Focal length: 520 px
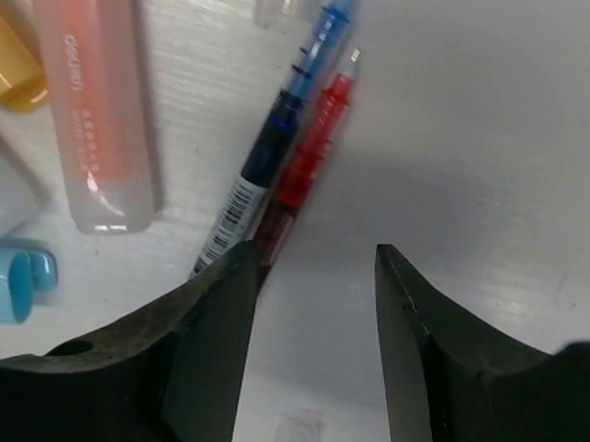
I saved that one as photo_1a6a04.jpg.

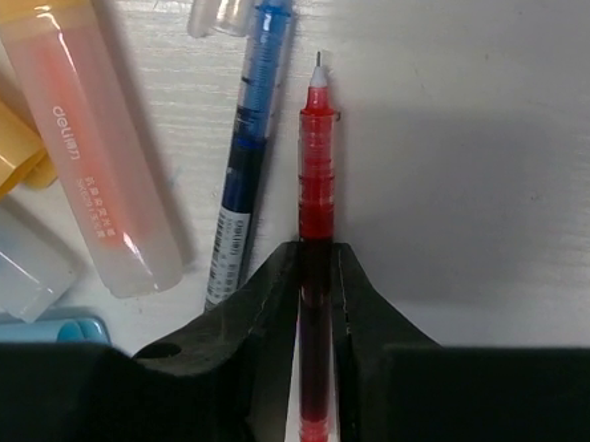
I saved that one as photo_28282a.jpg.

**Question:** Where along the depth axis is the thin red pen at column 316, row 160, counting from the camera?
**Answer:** Estimated at 13.2 cm.

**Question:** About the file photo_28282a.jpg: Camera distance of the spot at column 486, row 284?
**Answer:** 14.7 cm or so.

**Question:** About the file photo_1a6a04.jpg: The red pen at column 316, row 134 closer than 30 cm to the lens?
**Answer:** yes

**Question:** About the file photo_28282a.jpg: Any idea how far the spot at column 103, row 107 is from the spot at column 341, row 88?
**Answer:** approx 6.0 cm

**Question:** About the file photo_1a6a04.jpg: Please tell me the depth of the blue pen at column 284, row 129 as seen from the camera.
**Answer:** Estimated at 14.7 cm.

